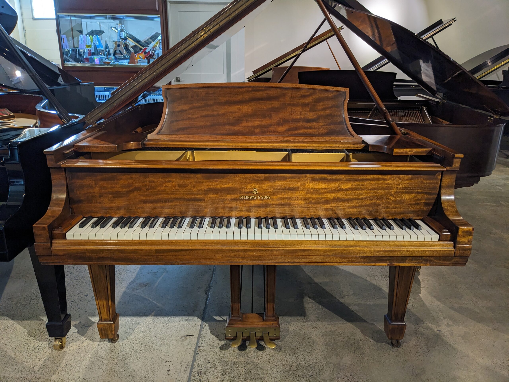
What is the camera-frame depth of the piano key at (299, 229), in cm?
138.4
